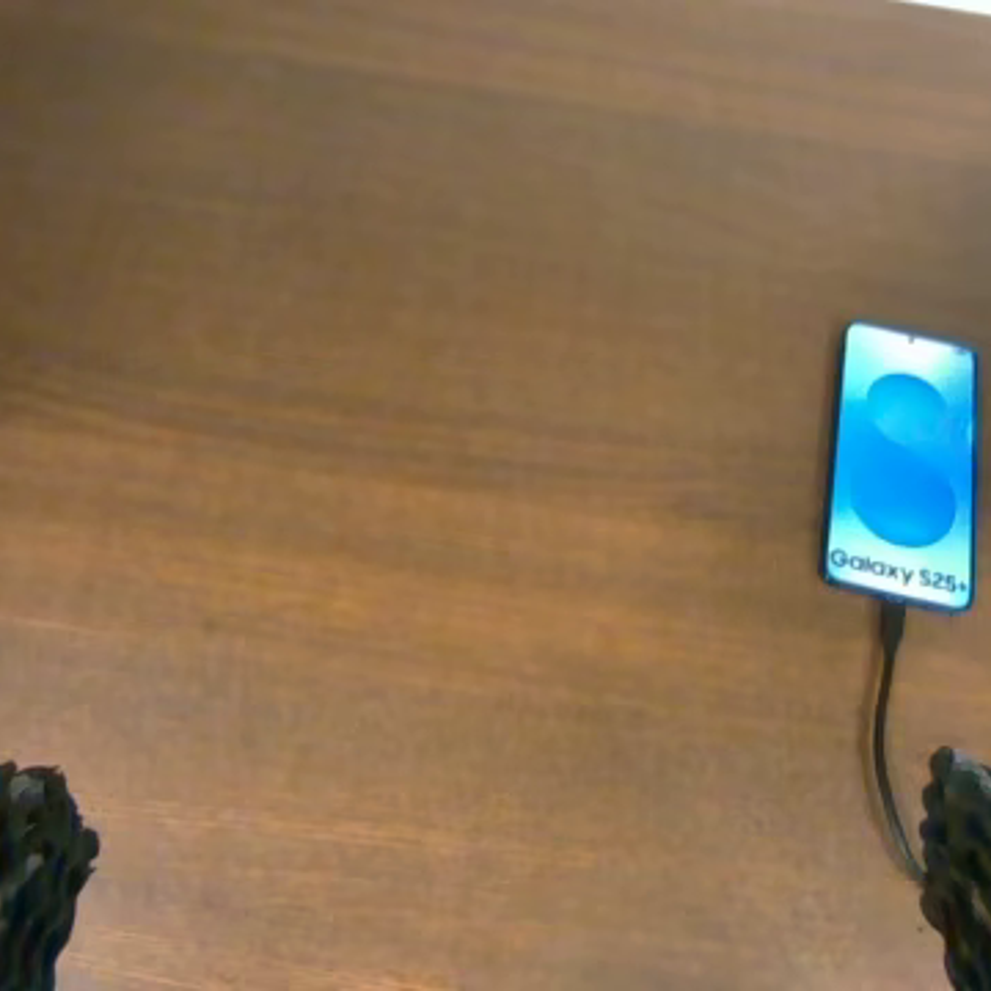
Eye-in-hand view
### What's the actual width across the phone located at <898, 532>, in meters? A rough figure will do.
approx. 0.08 m

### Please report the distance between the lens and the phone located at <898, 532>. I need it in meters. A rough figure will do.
approx. 0.45 m

